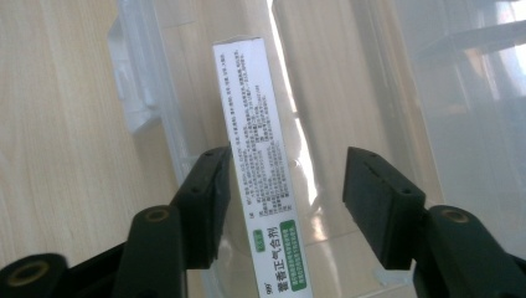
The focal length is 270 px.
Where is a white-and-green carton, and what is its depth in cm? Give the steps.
Location: (263, 168)
Endpoints: (235, 175), (286, 165)
Apparent size = √((286 - 235)² + (175 - 165)²) = 52 px
Actual size ≈ 2.7 cm
Depth = focal length · actual size / apparent size = 270 · 2.7 / 52 = 14.0 cm
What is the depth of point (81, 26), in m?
0.229
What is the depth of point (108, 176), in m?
0.230
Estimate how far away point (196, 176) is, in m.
0.085
